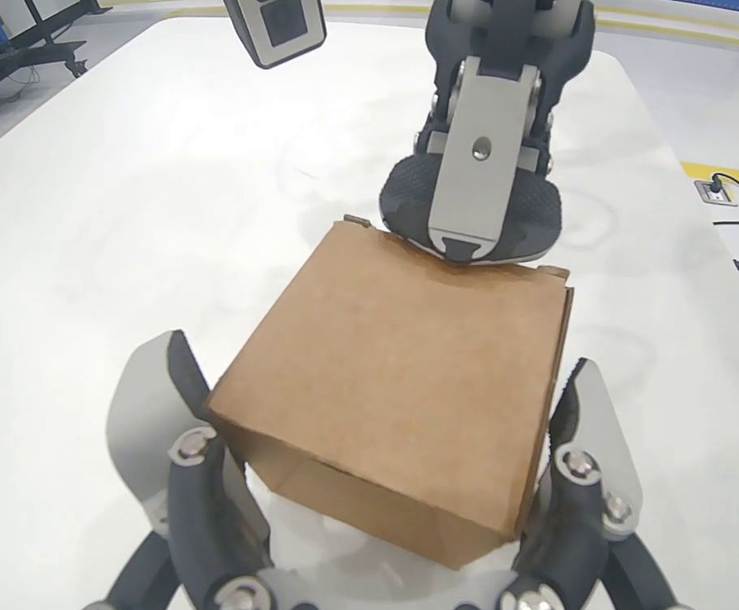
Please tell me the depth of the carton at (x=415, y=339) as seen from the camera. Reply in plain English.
The carton at (x=415, y=339) sits about 11.2 cm away.
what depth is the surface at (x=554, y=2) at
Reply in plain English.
11.1 cm or so.
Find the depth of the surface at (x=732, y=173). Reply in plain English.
Depth: 132.1 cm.
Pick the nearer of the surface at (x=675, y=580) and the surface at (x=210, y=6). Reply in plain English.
The surface at (x=675, y=580) sits closer.
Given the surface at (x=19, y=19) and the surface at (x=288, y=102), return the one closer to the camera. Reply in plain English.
The surface at (x=288, y=102) is the nearer one.
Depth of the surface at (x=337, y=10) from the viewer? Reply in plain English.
Roughly 254.7 cm from the viewpoint.
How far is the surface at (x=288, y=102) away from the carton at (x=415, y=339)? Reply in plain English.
roughly 34.5 cm
